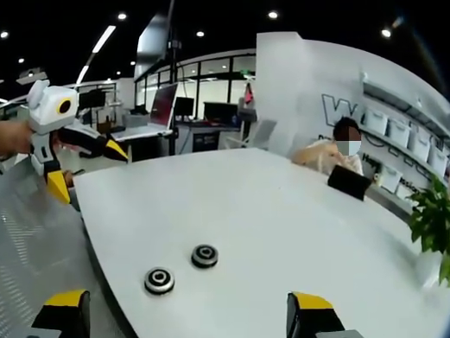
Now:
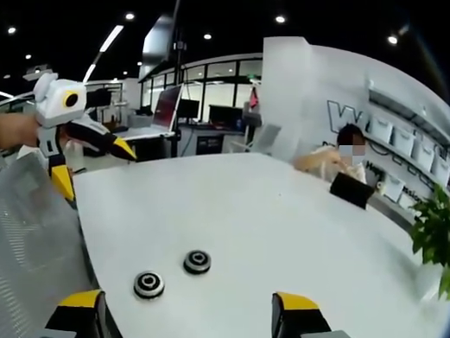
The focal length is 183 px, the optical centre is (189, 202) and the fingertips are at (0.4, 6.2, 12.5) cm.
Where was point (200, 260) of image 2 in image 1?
[208, 254]
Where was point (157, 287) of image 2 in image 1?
[168, 283]
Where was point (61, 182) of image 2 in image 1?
[57, 187]
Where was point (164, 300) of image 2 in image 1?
[175, 296]
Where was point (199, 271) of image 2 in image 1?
[208, 265]
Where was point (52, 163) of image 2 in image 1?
[47, 169]
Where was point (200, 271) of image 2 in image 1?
[208, 264]
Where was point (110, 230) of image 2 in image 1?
[111, 228]
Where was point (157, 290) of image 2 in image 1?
[167, 285]
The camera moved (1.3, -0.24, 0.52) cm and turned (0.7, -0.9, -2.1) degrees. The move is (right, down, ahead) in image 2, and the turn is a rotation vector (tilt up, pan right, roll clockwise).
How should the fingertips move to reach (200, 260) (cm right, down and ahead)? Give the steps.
Same point in image 1: (208, 254)
Lens distortion: small
Corrected for the turn = (208, 254) rotated by (-0.7, 0.9, 2.1) degrees = (209, 257)
Parallax in x = 209 - 200 = 9 px, too small to triangulate
Depth by eye ≈ 27.2 cm
Right of the camera ≈ 1.8 cm
Down from the camera ≈ 9.0 cm
Offset = (right, down, depth) - fingertips = (1.8, 9.0, 27.2) - (0.4, 6.2, 12.5) = (1.4, 2.8, 14.7) cm
Would closing now pinch that exact spot? no
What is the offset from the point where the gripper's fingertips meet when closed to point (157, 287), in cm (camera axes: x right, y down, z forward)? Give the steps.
Same point in image 1: (168, 283)
Lens distortion: small
Corrected for the turn = (168, 283) rotated by (-0.7, 0.9, 2.1) degrees = (168, 285)
Parallax in x = 168 - 157 = 11 px
Pixels from centre = 168 - 189 = -21 px
Depth = (focal length * move right - pixels from centre * move ahead) / parallax = (183 * 1.3 - (-21) * 0.52) / 11 = (237.9 - (-10.92)) / 11 = 248.82 / 11 = 22.6 cm
Right of the camera ≈ -4.3 cm
Down from the camera ≈ 11.5 cm
Offset = (right, down, depth) - fingertips = (-4.3, 11.5, 22.6) - (0.4, 6.2, 12.5) = (-4.7, 5.3, 10.1) cm
Would closing now pinch that exact spot? no
